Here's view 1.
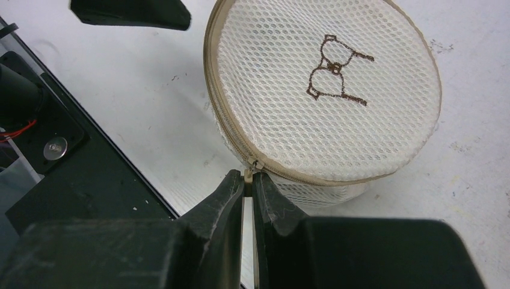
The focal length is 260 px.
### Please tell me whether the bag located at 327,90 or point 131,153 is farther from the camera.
point 131,153

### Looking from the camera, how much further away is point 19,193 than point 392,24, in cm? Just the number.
12.5

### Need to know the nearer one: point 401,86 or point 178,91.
point 401,86

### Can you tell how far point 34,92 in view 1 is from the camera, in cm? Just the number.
31.9

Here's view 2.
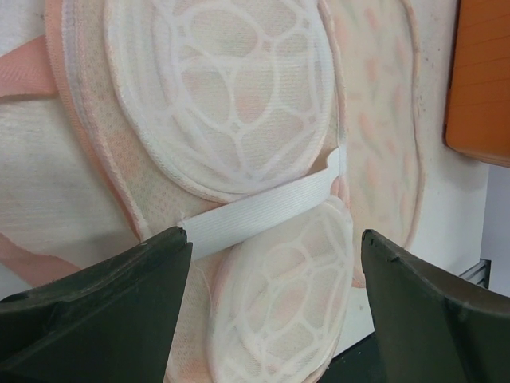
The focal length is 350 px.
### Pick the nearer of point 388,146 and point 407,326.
point 407,326

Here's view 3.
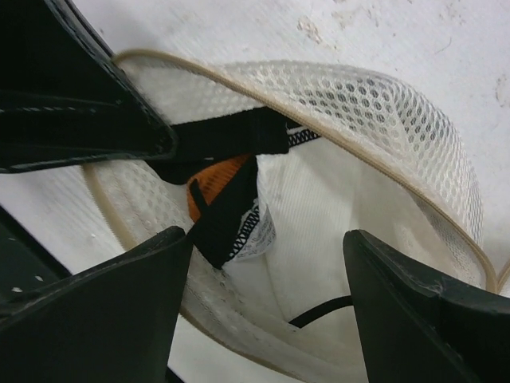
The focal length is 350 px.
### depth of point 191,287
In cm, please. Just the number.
15.3

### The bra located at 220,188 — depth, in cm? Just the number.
16.3

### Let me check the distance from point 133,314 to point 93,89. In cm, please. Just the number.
8.8

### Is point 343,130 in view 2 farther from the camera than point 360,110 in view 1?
yes

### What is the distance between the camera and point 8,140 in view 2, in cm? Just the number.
14.4

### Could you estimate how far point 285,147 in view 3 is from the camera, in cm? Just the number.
16.1

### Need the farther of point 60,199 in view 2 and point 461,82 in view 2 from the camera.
point 461,82 in view 2

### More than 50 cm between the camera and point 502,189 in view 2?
yes

